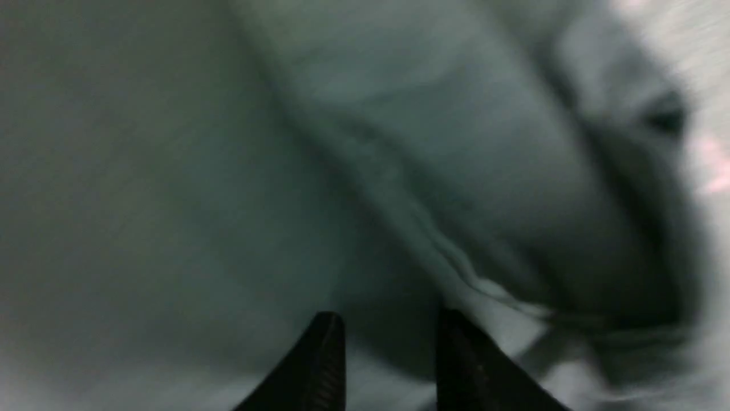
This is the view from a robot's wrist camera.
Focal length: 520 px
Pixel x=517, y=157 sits eleven centimetres from the camera.
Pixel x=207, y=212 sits twelve centimetres from the camera.
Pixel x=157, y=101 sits twelve centimetres from the camera.
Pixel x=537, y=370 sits eleven centimetres from the camera.
